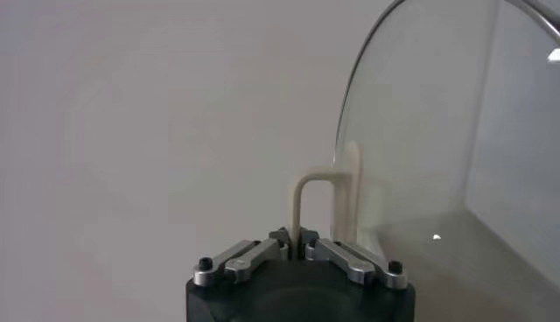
Give me the depth of the surface at (x=220, y=213).

In this image, the depth of the surface at (x=220, y=213) is roughly 68.3cm.

What distance separates the surface at (x=307, y=220) from the camera?

The estimated depth of the surface at (x=307, y=220) from the camera is 66.1cm.

How far from the camera would you say the surface at (x=271, y=55) is?

From the viewpoint of this photo, the surface at (x=271, y=55) is 54.3cm away.

Which one's further back, the surface at (x=254, y=140) or the surface at (x=21, y=237)?

Of the surface at (x=254, y=140) and the surface at (x=21, y=237), the one sitting further away is the surface at (x=21, y=237).

